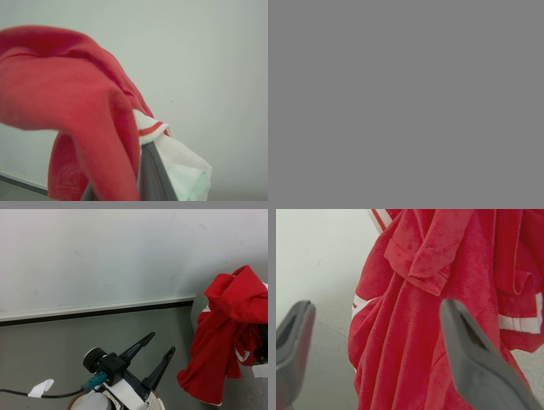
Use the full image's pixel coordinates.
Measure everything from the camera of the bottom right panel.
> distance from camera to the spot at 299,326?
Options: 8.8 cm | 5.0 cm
8.8 cm
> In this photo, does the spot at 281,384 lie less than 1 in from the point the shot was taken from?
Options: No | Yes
No
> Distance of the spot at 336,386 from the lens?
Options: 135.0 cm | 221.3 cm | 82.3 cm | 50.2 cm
50.2 cm
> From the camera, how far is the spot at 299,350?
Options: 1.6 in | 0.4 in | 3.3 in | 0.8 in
3.3 in
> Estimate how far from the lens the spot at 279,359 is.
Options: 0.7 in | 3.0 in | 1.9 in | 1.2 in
3.0 in
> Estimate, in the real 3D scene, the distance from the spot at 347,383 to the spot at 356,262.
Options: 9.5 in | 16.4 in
16.4 in
